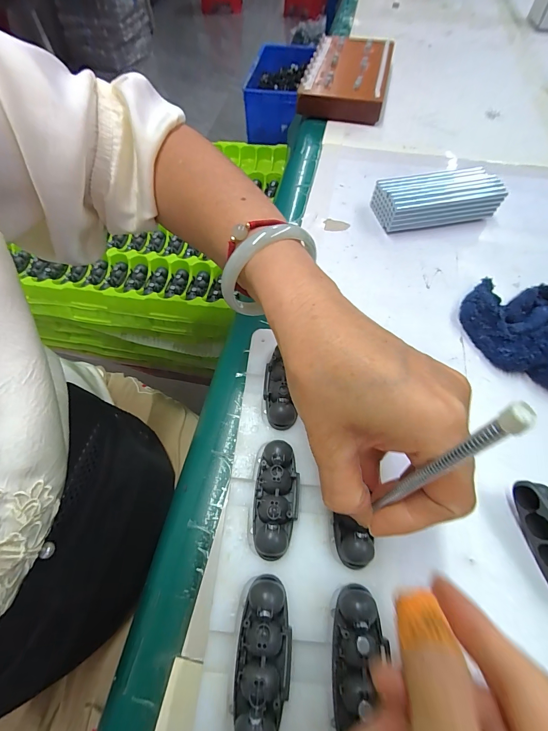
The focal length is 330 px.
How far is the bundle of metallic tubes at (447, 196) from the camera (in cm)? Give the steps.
Opposite edges: (370, 207), (506, 189)
Physical span: about 14.4 cm
Span in the image = sqrt((506 - 370)^2 + (207 - 189)^2) = 137 px
Depth = focal length * physical span / span in the image = 330 * 14.4 / 137 = 34.7 cm
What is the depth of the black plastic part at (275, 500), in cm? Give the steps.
Opposite edges: (281, 440), (271, 561)
Physical span: about 6.9 cm
Span in the image = sqrt((281 - 271)^2 + (561 - 440)^2) = 121 px
Depth = focal length * physical span / span in the image = 330 * 6.9 / 121 = 18.8 cm
